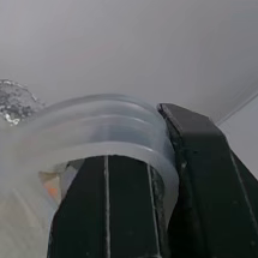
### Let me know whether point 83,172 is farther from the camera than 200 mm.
no

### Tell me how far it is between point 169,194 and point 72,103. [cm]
roughly 2.2 cm

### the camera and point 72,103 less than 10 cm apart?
yes

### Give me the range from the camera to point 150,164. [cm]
roughly 7.4 cm

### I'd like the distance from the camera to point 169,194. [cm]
roughly 7.6 cm

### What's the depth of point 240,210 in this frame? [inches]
roughly 2.7 in

